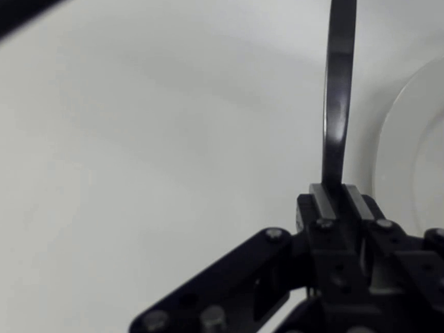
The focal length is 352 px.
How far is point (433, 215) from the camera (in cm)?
27.8
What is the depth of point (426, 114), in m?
0.283
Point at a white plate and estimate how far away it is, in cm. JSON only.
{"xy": [398, 150], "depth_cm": 26.7}
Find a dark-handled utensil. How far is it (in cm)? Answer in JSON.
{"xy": [338, 83], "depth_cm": 14.9}
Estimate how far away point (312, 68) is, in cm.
28.4
